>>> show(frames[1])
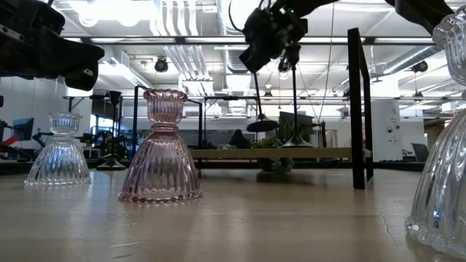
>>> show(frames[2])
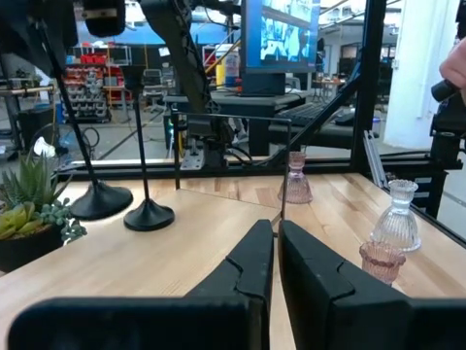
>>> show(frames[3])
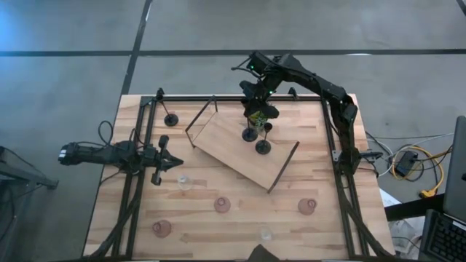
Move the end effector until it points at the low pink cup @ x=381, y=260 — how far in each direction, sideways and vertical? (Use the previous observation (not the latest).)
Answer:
Right 12.1 centimetres; down 12.4 centimetres.
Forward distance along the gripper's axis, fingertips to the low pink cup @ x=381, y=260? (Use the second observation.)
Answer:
About 16.3 centimetres.
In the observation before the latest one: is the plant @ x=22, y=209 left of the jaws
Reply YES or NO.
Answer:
YES.
